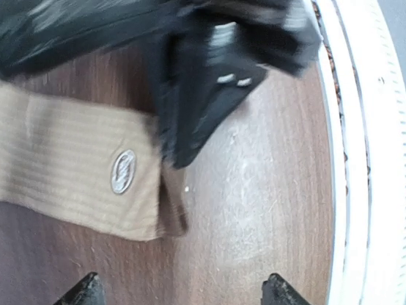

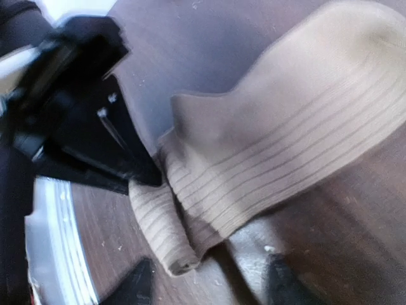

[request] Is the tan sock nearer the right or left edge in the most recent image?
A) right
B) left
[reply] A)
